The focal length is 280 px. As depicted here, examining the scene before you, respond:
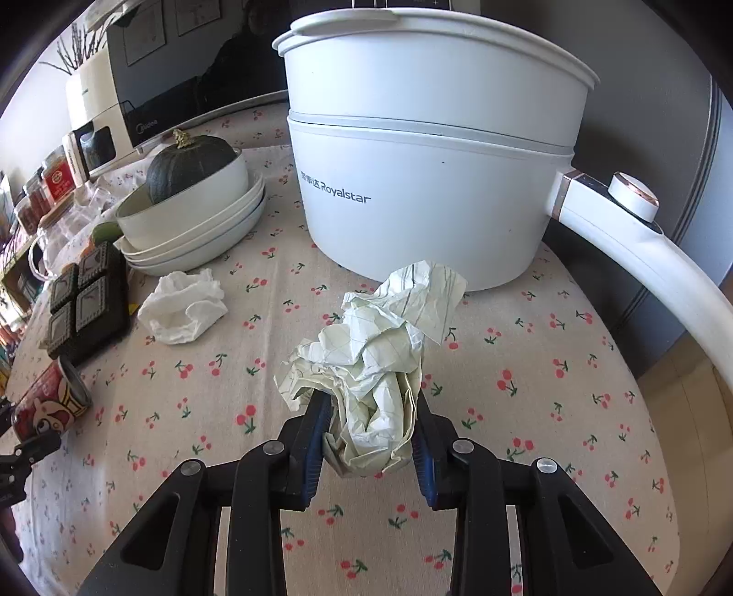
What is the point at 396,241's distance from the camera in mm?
159

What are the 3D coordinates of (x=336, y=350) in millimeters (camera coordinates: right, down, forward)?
(-11, 10, 97)

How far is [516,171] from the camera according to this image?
4.52 inches

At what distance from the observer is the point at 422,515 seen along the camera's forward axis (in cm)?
10.9

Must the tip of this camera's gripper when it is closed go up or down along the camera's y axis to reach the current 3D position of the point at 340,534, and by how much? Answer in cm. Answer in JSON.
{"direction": "down", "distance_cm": 6.2}

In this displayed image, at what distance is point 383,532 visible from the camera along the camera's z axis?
0.104 metres

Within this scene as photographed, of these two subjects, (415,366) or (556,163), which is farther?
(556,163)

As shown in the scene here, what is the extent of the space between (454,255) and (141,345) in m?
0.244

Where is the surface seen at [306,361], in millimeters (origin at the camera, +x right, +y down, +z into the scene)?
(-25, 16, 109)

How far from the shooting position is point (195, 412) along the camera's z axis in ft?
0.469

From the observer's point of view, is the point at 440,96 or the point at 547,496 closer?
the point at 547,496

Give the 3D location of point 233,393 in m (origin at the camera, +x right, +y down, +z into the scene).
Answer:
(-0.081, 0.042, 0.152)

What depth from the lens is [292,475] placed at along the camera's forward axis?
0.224 feet

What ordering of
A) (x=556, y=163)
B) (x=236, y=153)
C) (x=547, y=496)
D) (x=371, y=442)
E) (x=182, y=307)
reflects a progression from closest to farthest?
(x=547, y=496), (x=371, y=442), (x=556, y=163), (x=182, y=307), (x=236, y=153)

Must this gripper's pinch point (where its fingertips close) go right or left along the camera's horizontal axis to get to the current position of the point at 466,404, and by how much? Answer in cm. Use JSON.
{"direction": "right", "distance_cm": 5.3}

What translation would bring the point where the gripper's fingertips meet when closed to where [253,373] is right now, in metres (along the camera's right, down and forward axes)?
(-0.071, -0.005, 0.032)

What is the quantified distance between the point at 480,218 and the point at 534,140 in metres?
0.055

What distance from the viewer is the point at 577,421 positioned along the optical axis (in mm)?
130

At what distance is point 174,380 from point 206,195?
149mm

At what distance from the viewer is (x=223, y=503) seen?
2.39 inches

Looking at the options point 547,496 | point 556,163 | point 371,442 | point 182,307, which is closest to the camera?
point 547,496

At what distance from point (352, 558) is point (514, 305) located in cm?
19.1

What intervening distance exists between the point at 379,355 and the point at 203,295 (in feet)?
0.497

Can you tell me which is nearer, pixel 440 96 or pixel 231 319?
pixel 440 96

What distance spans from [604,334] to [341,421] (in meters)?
0.213

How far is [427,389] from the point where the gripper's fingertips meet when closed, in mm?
40

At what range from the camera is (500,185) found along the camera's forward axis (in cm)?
12.2
